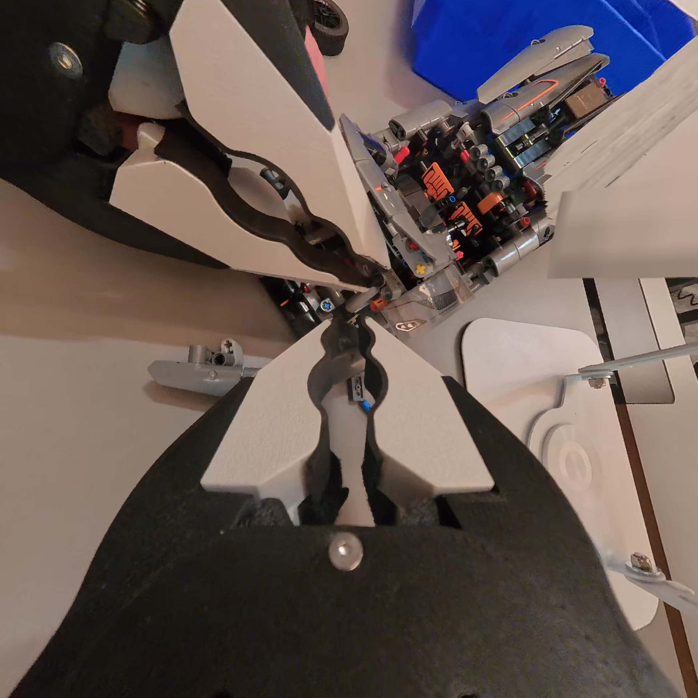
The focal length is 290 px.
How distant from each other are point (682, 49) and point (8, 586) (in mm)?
350

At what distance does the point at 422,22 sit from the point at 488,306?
240mm

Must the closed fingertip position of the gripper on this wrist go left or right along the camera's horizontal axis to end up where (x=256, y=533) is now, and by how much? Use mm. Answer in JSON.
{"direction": "left", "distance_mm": 17}

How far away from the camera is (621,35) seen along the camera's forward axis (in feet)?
0.738

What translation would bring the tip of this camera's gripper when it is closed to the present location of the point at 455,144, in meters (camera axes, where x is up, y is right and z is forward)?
(0.114, 0.067, 0.033)

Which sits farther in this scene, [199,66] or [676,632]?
[676,632]

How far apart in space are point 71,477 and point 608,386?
0.379 m

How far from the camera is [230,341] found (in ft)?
0.492

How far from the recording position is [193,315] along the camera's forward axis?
15.4cm

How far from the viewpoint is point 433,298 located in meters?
0.152

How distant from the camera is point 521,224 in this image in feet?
0.645

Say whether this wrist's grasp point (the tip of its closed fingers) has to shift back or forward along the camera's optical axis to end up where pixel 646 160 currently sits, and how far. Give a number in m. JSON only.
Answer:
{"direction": "back", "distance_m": 0.049}

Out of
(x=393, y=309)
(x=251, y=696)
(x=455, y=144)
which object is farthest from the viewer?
(x=455, y=144)

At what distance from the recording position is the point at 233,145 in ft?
0.285

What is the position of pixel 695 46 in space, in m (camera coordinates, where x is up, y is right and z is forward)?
(0.131, 0.150, 0.127)

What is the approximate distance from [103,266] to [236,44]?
0.400 feet

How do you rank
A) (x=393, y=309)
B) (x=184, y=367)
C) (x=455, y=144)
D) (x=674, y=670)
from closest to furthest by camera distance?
(x=184, y=367) → (x=393, y=309) → (x=455, y=144) → (x=674, y=670)

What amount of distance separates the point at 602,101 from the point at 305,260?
0.767ft

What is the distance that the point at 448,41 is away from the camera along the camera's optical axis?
25.0 cm

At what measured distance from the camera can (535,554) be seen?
5.3 centimetres

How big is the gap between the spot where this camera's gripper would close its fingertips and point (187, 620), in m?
0.125

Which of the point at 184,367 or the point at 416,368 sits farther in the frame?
the point at 184,367

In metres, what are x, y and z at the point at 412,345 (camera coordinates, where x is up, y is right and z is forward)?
(0.002, 0.044, 0.202)

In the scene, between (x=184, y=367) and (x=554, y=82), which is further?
(x=554, y=82)

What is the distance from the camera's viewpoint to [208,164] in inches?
3.94

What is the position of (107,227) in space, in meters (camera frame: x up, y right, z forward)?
(0.042, -0.082, 0.100)
